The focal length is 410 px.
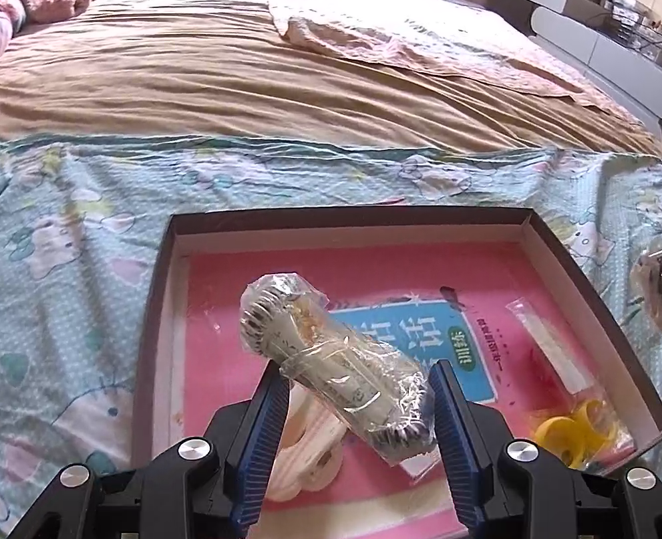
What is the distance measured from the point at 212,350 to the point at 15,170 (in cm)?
34.4

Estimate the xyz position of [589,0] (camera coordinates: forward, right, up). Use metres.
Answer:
(1.580, 1.401, 1.509)

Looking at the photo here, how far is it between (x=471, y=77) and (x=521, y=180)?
0.334 meters

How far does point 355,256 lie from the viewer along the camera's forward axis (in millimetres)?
314

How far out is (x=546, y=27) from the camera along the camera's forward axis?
5.670 feet

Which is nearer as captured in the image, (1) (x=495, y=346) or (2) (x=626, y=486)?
(2) (x=626, y=486)

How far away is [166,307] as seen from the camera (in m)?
0.243

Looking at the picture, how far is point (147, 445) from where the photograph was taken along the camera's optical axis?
171mm

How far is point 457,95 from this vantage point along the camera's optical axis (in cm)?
59.8

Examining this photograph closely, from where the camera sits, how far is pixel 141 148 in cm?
40.2

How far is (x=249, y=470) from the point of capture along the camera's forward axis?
0.248 ft

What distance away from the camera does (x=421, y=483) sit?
0.195m

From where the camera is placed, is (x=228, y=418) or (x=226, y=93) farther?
(x=226, y=93)

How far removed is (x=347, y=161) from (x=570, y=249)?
0.788ft

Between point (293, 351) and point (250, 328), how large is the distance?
1.6cm

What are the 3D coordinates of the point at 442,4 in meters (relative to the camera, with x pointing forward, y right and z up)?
(1.296, 0.409, 1.015)

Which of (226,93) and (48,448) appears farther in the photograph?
(226,93)
